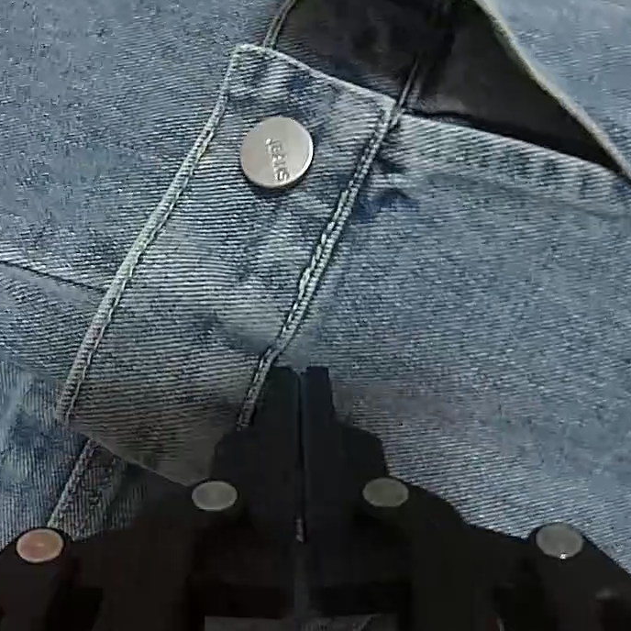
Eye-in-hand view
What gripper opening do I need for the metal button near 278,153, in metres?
0.017 metres

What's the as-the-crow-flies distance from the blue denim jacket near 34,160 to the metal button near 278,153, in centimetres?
6.0 centimetres

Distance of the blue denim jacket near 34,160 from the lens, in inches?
4.9 inches

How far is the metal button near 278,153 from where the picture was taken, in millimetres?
122 millimetres

